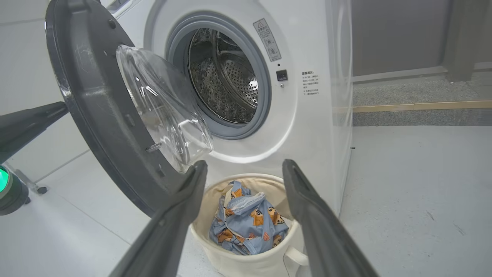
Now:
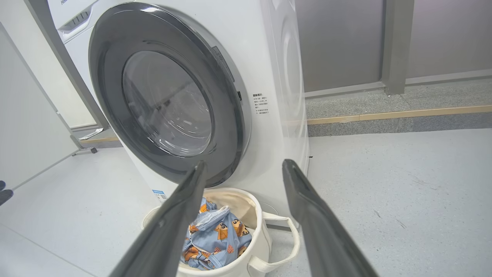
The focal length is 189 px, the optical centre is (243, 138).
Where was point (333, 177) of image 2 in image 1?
[378, 172]
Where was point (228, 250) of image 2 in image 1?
[264, 237]
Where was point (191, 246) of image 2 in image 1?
[225, 229]
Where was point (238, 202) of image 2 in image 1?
[274, 189]
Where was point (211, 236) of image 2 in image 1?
[246, 221]
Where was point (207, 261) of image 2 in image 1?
[241, 246]
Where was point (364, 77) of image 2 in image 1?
[422, 60]
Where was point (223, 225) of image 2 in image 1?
[258, 211]
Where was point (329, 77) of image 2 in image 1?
[379, 60]
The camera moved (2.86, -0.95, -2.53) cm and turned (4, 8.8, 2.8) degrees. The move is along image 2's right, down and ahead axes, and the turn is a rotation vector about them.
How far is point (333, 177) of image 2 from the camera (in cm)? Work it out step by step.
Match in image 1: (378, 172)
Lens distortion: small
With the camera's turn undone = (378, 172) rotated by (-4, -8.8, -2.8) degrees = (341, 177)
Disparity in x = 341 - 333 = 8 px, too small to triangulate
Estimated depth ~ 77.8 cm
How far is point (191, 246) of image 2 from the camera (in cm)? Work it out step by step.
Match in image 1: (225, 229)
Lens distortion: small
With the camera's turn undone = (225, 229) rotated by (-4, -8.8, -2.8) degrees = (199, 250)
Disparity in x = 199 - 191 = 8 px, too small to triangulate
Estimated depth ~ 47.9 cm
